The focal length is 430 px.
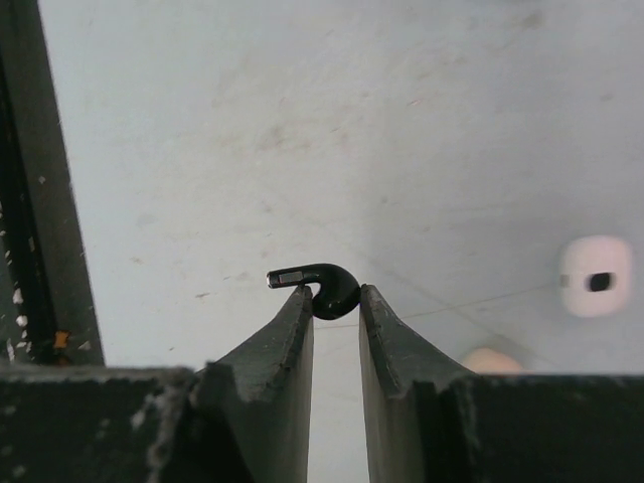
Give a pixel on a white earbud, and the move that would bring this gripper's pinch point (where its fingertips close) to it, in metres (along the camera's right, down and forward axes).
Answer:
[594, 277], offset (0.166, 0.004, 0.114)

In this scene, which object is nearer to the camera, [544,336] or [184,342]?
[184,342]

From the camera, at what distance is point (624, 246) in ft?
0.88

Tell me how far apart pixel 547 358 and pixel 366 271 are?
14.9cm

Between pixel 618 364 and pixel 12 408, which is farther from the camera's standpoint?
pixel 618 364

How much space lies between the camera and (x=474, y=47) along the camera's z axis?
9.82 inches

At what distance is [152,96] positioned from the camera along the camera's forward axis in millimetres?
226

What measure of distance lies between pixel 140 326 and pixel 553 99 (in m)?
0.28

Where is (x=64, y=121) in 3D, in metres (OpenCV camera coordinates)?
(-0.129, -0.060, 0.221)

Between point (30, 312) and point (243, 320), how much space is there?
4.38 inches

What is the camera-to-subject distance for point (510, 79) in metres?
0.26

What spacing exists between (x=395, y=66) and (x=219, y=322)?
17.7 cm

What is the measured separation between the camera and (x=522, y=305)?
0.28m

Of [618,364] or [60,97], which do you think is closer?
[60,97]

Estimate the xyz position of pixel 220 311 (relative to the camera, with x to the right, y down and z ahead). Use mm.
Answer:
(-58, 40, 251)

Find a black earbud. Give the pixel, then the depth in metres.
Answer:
[328, 290], 0.139 metres

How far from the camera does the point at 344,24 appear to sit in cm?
23.5

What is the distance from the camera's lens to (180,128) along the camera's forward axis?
0.23 metres

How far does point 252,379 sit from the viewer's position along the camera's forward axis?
0.243ft
